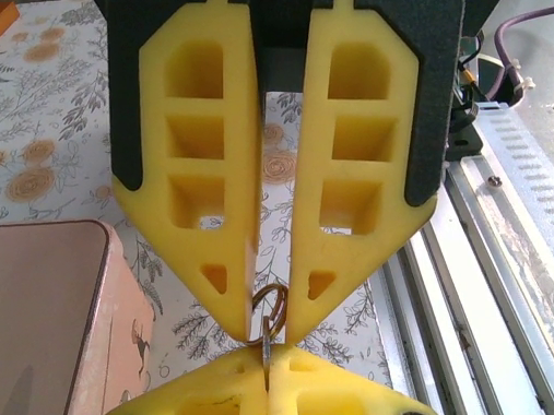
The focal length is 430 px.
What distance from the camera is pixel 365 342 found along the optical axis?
0.813 feet

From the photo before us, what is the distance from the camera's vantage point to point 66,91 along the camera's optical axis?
423mm

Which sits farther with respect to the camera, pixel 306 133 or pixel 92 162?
pixel 92 162

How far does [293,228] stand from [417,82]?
34 millimetres

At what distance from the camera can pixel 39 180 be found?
1.126ft

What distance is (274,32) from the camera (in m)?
0.105

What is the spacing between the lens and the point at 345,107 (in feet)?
0.252

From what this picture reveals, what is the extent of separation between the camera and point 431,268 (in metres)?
0.283

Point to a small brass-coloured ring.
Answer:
[272,305]

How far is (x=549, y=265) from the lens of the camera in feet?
0.910

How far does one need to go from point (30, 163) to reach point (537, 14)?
0.524 m

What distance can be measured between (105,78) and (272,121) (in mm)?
193

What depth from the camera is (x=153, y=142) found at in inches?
3.09

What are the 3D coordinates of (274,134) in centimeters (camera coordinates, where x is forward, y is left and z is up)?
(36.9, 0.2, 6.3)

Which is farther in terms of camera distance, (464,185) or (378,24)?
(464,185)

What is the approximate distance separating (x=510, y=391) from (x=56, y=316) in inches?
9.14

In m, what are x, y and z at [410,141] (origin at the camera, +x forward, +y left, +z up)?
(0.077, -0.024, 0.012)

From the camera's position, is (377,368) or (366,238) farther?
(377,368)
